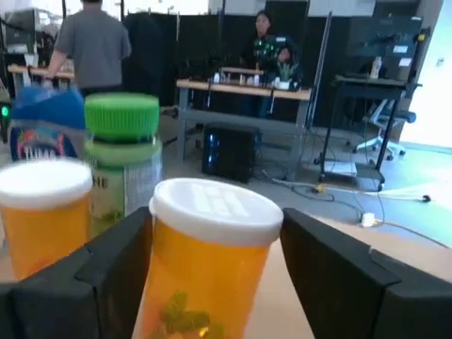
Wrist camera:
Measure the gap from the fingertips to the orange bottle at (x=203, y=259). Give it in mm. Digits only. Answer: 21
